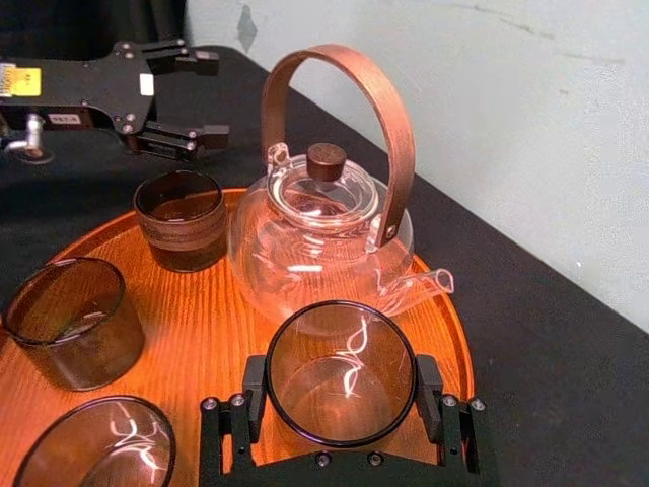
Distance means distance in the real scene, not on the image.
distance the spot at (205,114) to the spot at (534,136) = 0.424 m.
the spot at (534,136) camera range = 0.362 m.
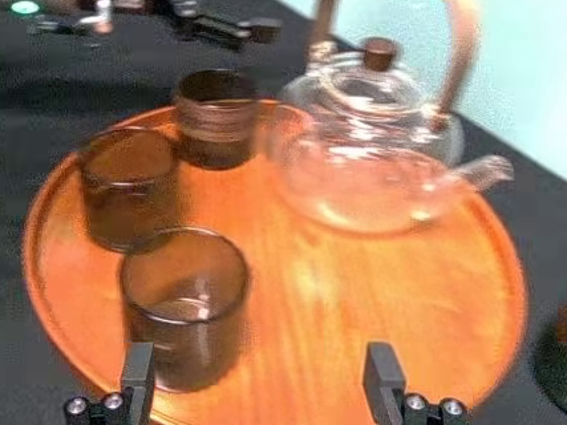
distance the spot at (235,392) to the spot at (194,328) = 0.064 m.
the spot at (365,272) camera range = 0.359 m.
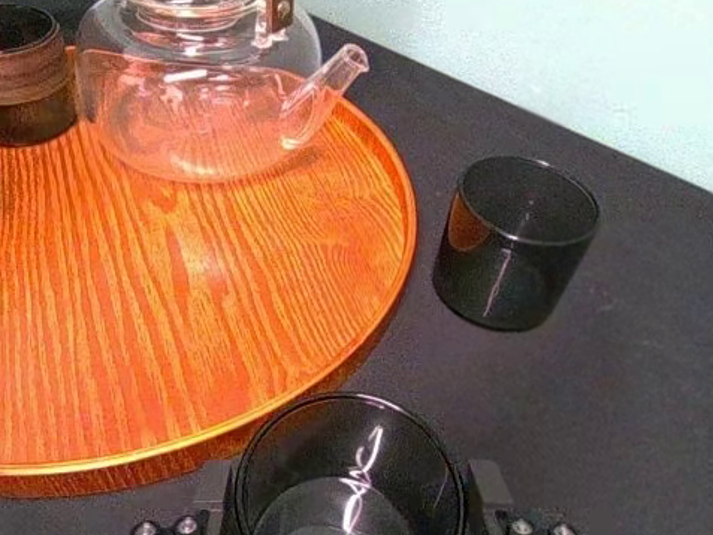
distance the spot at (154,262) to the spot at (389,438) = 0.164 m.
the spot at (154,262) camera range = 0.294 m.
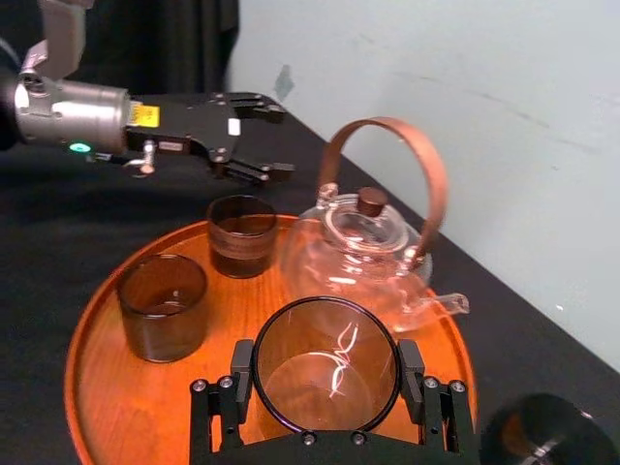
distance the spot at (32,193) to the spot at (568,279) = 0.620 m.
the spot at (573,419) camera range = 0.273 m.
